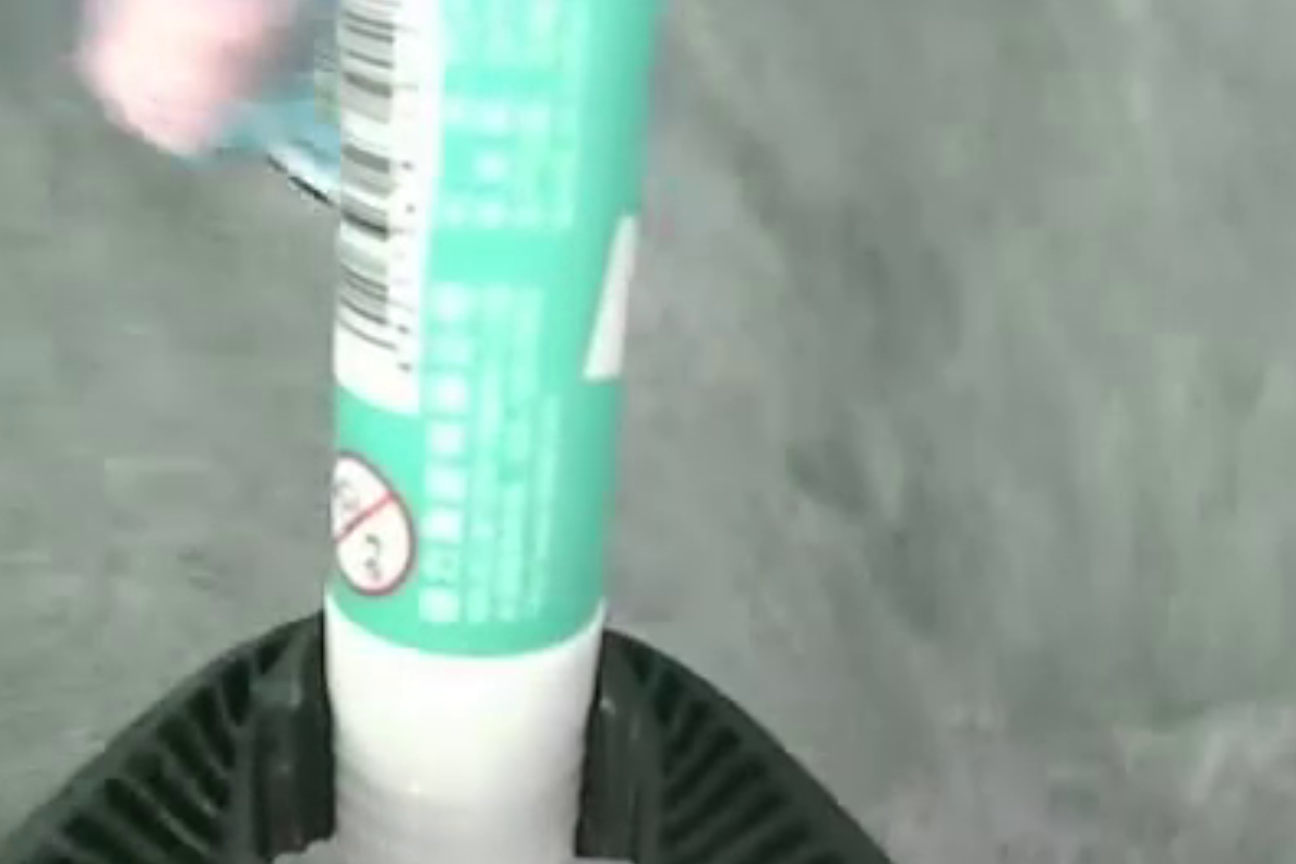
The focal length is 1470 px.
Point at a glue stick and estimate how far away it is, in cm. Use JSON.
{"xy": [476, 243], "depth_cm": 9.7}
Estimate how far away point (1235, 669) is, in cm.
25.3
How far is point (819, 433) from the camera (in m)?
0.240
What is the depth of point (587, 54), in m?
0.092
